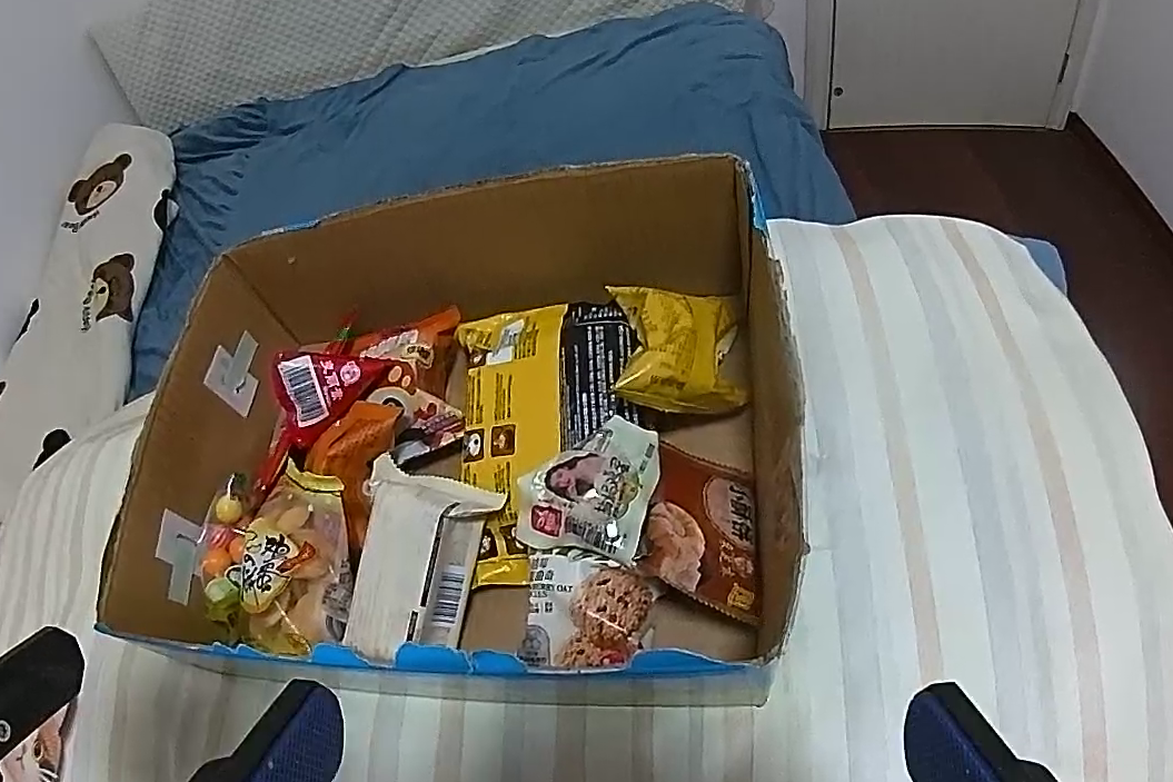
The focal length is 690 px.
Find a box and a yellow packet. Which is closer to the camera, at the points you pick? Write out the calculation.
Box: at (678, 225), depth ~ 34.3 cm
Yellow packet: at (684, 335), depth ~ 29.3 cm
Comparison: 29.3 < 34.3
Answer: yellow packet
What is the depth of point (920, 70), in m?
1.53
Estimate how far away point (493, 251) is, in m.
0.36
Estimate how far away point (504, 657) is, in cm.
22.6
